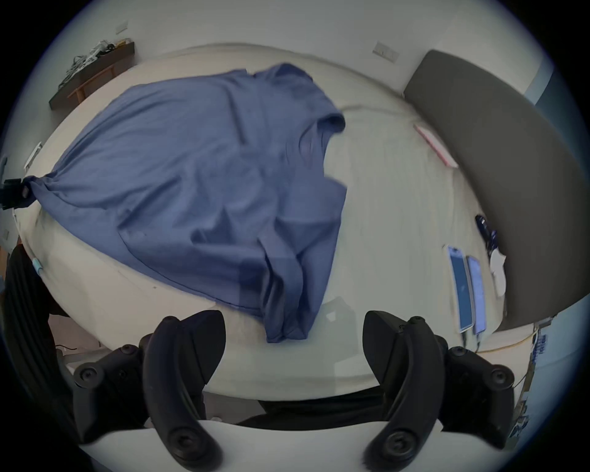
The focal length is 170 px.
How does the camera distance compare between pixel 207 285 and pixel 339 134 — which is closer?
pixel 207 285

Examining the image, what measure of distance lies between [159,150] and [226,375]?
0.933 feet

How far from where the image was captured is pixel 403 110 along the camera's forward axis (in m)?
0.563

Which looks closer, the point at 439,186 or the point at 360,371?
the point at 360,371

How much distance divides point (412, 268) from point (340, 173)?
0.168 metres

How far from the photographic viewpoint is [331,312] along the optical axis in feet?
0.508

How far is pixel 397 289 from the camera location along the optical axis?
7.22 inches

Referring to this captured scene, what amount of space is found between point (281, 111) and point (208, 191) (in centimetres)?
21.8

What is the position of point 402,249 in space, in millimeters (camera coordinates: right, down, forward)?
(146, 18, 209)

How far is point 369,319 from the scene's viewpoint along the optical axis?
0.094 m

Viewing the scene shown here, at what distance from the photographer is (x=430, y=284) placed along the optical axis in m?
0.200

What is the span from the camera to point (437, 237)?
243mm

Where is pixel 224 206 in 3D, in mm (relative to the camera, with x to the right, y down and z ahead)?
(-74, -32, 171)

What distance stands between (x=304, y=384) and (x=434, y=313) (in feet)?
0.675

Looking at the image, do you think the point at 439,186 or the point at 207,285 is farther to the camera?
the point at 439,186

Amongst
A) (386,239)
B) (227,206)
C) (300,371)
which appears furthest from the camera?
(386,239)

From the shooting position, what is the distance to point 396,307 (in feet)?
0.567

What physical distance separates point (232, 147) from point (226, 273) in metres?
0.167

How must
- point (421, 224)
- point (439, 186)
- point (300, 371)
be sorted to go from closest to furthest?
point (300, 371), point (421, 224), point (439, 186)

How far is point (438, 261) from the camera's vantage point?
0.728 feet

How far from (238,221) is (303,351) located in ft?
0.455

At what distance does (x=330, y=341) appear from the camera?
0.143m

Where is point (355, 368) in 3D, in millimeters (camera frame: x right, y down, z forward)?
(60, 133, 135)
